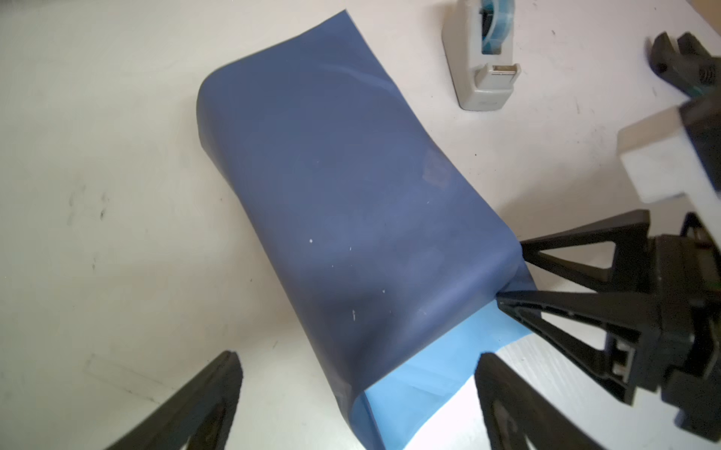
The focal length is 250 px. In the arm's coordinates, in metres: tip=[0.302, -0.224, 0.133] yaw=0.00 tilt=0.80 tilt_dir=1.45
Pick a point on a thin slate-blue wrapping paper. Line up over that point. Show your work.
Thin slate-blue wrapping paper: pixel (394, 255)
Going straight down, the gripper lands at: (347, 353)
Gap right in the picture ≈ 0.028 m
Gap up in the picture ≈ 0.049 m
Picture right, in the arm's axes = (cos(yaw), sin(yaw)) = (cos(0.00), sin(0.00)) = (1.000, 0.000)
Picture up, in the arm's axes = (-sin(yaw), cos(yaw)) = (0.000, 1.000)
Move = gap right * picture right + gap up * picture up = 0.028 * (1.000, 0.000) + 0.049 * (0.000, 1.000) = (0.028, 0.049) m
Target = tip + move = (0.302, -0.224) + (0.028, 0.049) = (0.330, -0.175) m
Length of the move = sqrt(0.028^2 + 0.049^2) = 0.056 m
Lined up to begin with (within 0.02 m)? 0.056 >= 0.02, so no
